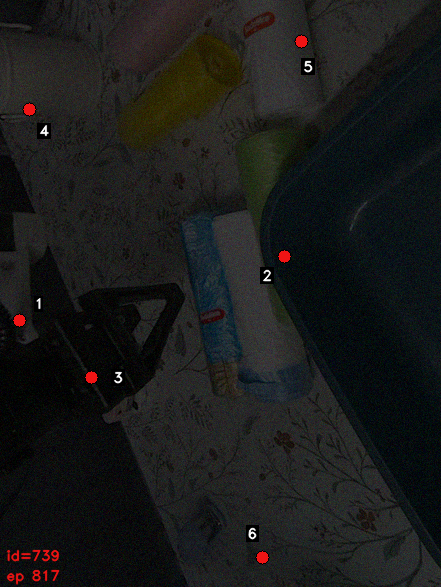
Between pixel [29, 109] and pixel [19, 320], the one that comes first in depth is pixel [19, 320].
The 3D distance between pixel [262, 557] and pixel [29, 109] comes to 0.493 m.
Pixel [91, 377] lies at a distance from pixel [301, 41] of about 0.245 m.
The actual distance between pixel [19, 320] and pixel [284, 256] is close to 0.154 m.
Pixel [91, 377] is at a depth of 0.275 m.
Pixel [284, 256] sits 0.283 m from the camera.
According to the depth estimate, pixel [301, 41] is 0.279 m from the camera.
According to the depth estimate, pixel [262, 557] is 0.491 m from the camera.
